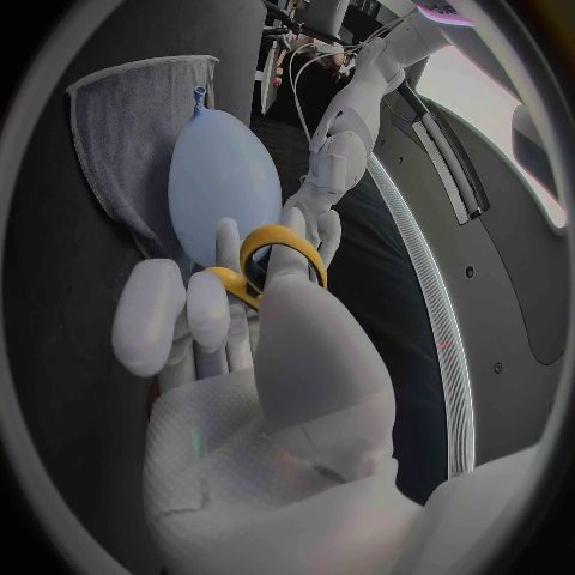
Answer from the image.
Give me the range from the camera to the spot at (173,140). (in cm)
~16.1 cm.

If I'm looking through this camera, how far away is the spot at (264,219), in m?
~0.197 m.

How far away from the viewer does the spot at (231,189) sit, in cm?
~16.3 cm.

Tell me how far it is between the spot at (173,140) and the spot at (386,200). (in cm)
~213.3 cm.

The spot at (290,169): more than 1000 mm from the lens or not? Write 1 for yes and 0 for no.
1

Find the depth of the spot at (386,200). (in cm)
~161.4 cm.

